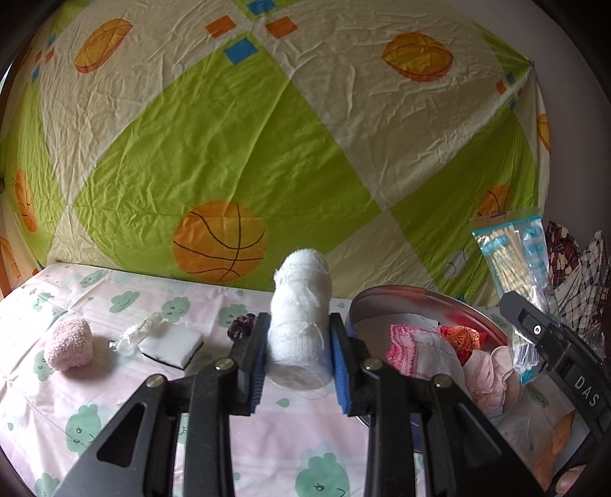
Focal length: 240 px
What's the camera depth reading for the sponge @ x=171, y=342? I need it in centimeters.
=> 21.7
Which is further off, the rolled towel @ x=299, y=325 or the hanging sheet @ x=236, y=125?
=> hanging sheet
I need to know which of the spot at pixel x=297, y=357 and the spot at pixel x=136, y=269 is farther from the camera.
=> spot at pixel x=136, y=269
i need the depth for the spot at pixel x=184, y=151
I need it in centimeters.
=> 26.9
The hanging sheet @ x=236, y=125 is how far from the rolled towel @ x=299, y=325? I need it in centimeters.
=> 27.8
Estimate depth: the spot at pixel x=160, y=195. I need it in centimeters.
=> 28.9
